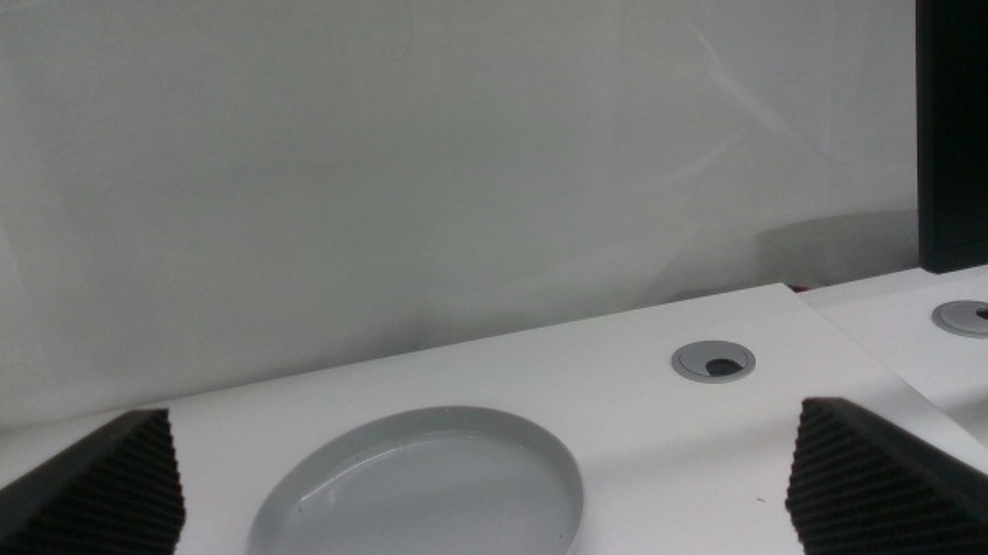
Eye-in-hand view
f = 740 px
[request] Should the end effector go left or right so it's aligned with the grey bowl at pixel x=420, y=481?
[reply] Left
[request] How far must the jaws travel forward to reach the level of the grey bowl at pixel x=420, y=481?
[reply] ~28.3 cm
